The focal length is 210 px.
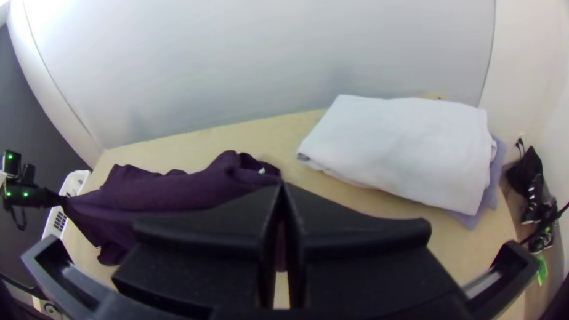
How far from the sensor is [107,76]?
1.718ft

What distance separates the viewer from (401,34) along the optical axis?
404 millimetres

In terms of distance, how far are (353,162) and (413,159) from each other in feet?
0.28

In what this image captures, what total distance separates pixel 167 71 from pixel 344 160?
0.56m

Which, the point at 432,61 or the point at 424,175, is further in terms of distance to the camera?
the point at 432,61

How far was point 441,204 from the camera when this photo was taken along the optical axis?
0.21m

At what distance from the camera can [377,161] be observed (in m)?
0.27

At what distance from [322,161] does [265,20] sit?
1.174 ft

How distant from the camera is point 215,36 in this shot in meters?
0.45

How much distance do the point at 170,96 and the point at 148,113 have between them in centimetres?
15.4

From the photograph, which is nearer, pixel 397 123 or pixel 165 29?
pixel 397 123

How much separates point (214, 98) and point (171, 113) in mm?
191

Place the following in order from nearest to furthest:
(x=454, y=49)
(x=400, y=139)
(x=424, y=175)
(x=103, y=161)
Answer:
(x=424, y=175) < (x=400, y=139) < (x=454, y=49) < (x=103, y=161)

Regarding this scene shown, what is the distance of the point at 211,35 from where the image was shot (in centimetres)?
44.5

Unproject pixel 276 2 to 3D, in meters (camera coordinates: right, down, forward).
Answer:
(-0.018, -0.351, 0.380)

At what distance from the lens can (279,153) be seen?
0.42 metres

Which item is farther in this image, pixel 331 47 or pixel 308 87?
pixel 308 87

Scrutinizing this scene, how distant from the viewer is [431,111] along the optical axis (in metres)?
0.26

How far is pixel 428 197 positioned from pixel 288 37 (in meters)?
0.45

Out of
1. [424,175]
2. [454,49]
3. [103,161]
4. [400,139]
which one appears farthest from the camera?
[103,161]

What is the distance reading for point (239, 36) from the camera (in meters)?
0.45

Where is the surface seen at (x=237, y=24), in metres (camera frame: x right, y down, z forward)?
(-0.115, -0.323, 0.424)

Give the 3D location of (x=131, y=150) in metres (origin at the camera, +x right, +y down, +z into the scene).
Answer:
(-0.524, -0.015, 0.588)
